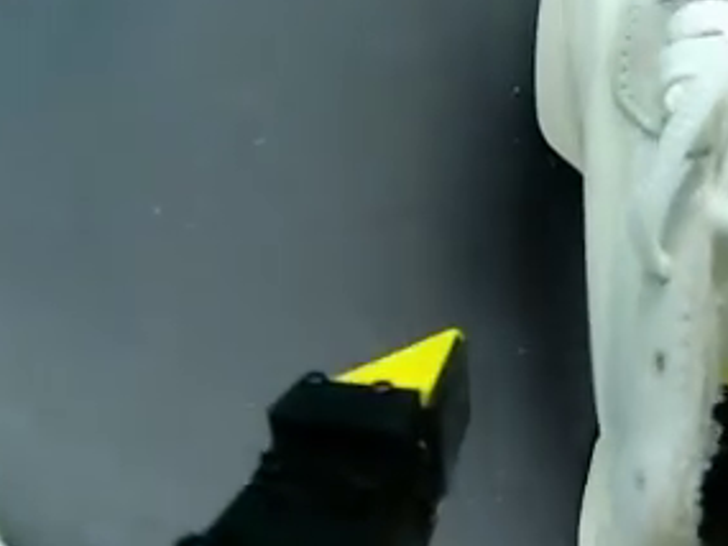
1. Measure the straight-line distance from the surface at (x=256, y=146) to the surface at (x=517, y=88). I need it in mm.
98 millimeters
2. closer to camera: the surface at (x=517, y=88) or the surface at (x=256, y=146)?
the surface at (x=517, y=88)
3. What's the camera's distance to the surface at (x=167, y=182) in mm?
213 millimeters
4. Given the surface at (x=218, y=419) and the surface at (x=537, y=197), return the one farther from the camera.
the surface at (x=218, y=419)
5. Need depth of the surface at (x=180, y=52) from the camera. I need it in mm.
206 millimeters
6. How far back from the lens is the surface at (x=136, y=330) in mm?
229 millimeters
